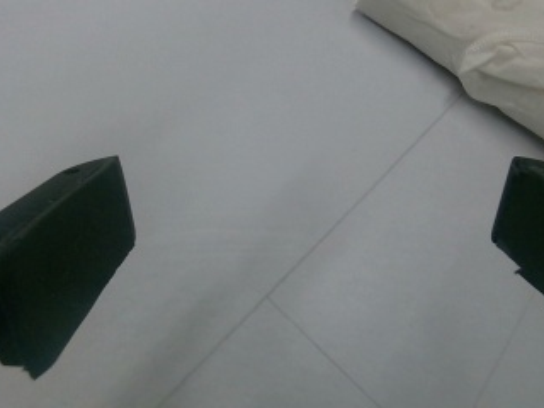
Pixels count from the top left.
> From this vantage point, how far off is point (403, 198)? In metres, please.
0.185 metres
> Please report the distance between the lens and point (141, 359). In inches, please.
5.7 inches
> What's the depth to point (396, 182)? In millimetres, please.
188 millimetres
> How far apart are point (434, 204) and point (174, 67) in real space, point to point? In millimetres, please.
161 millimetres
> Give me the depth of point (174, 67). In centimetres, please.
21.1 centimetres
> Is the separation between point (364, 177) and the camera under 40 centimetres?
yes
